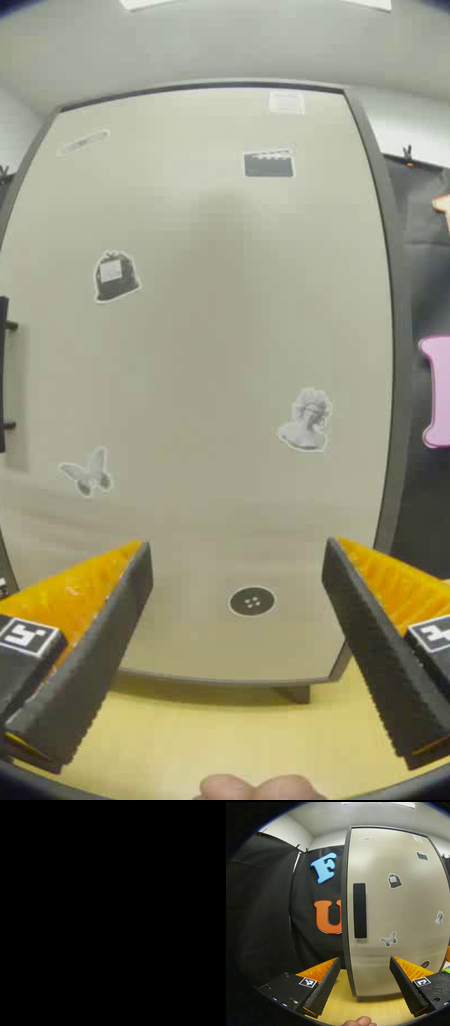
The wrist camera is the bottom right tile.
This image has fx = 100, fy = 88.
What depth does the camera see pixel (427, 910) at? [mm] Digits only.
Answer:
193
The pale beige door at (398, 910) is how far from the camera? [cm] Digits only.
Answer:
21.8
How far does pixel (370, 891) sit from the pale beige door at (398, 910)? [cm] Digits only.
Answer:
9.4
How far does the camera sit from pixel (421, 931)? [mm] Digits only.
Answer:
198
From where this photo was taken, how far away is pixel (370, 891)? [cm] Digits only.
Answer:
23.7
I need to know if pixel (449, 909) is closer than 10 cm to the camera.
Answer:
Nope
